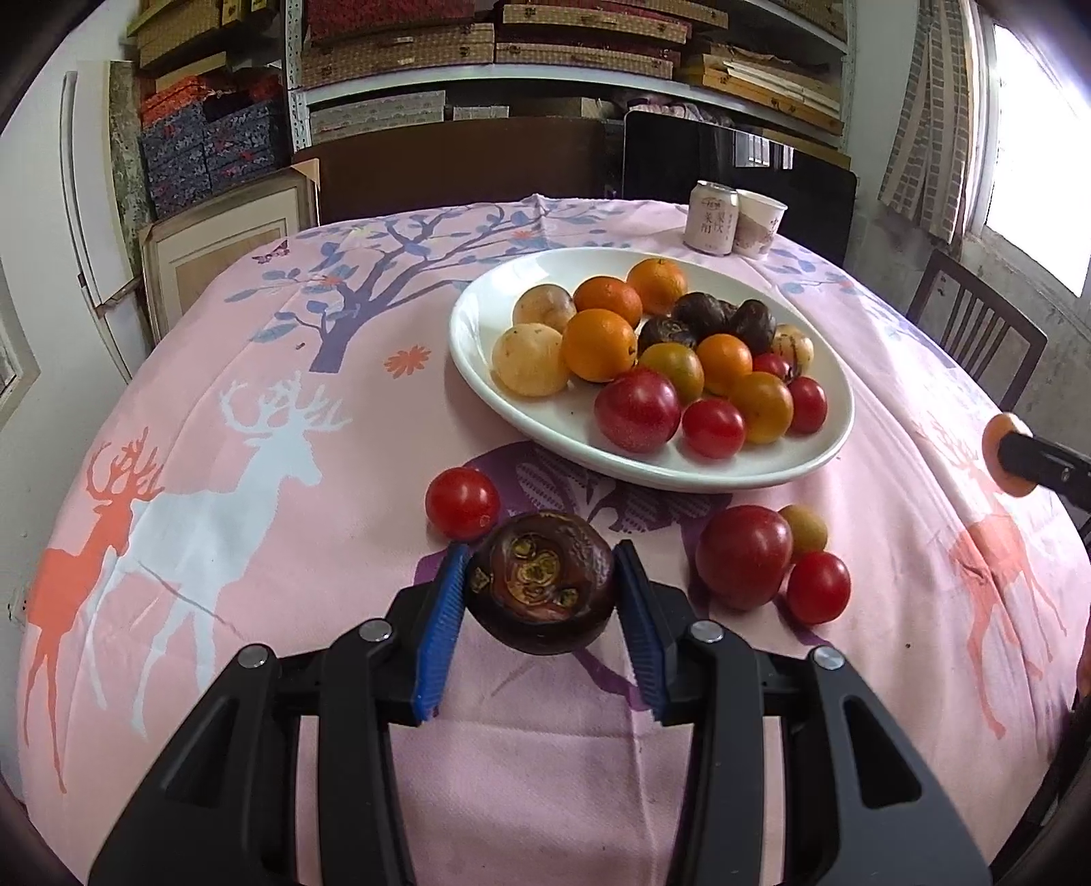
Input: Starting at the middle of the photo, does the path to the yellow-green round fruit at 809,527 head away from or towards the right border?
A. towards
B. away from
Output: A
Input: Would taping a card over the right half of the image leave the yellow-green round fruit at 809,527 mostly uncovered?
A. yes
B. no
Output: B
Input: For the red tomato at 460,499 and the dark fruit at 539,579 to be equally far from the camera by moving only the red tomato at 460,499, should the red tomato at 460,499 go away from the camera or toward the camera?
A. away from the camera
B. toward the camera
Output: B
